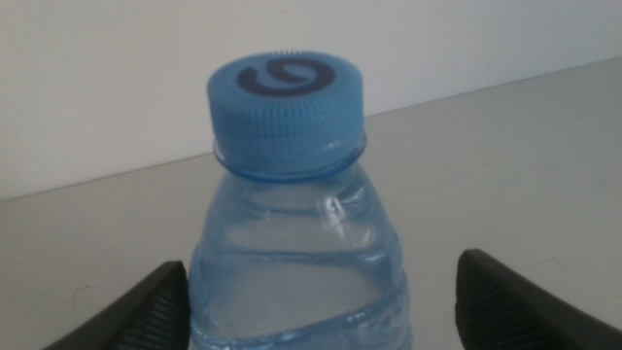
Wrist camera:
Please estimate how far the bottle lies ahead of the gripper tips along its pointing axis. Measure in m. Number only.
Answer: 0.113
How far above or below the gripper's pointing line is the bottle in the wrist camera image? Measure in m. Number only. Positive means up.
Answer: -0.083
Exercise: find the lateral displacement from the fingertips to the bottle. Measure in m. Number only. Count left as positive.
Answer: +0.012
